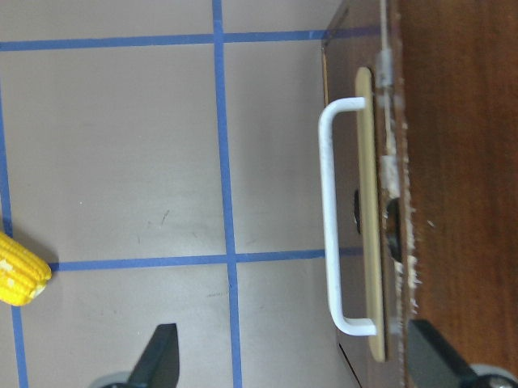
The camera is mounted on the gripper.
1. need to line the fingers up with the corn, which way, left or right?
left
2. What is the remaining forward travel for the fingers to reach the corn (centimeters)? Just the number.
22.1
